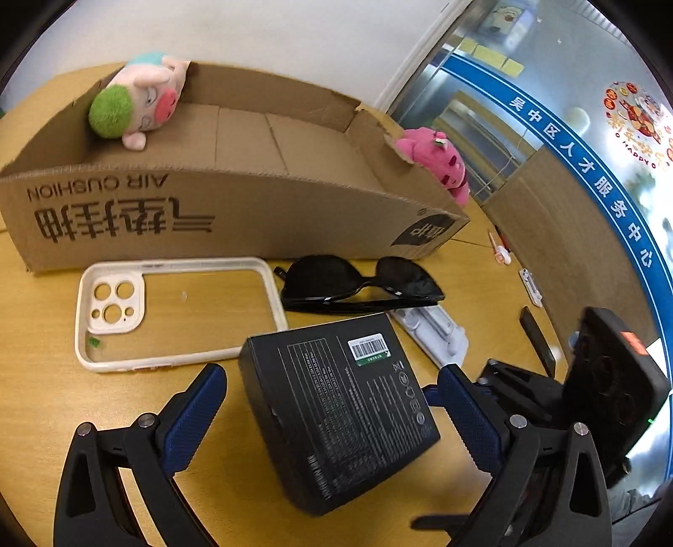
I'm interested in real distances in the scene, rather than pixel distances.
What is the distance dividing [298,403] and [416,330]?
151 millimetres

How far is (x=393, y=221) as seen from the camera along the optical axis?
0.721 ft

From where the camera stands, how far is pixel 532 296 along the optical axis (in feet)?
1.71

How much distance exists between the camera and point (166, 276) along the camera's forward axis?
160 mm

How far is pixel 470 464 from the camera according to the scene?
189 mm

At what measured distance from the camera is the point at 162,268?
15.7cm

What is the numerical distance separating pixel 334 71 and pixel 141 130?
0.85m

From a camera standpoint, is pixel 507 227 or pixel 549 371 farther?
pixel 507 227

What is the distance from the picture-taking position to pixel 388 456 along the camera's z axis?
124mm

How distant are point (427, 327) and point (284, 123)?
391 millimetres

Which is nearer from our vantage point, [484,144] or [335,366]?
[335,366]

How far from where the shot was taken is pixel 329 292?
0.19m

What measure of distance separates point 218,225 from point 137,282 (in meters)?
0.07

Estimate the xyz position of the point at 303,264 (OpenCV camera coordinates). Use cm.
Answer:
(-2.4, -2.1, 21.1)

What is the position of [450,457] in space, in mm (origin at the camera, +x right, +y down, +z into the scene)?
(108, 154, 185)

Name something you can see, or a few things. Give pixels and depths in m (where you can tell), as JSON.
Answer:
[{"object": "black box", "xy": [341, 408], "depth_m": 0.127}, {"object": "worktop", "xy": [38, 379]}]

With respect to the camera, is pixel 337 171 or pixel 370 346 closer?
pixel 370 346

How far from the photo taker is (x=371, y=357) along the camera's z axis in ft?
0.50
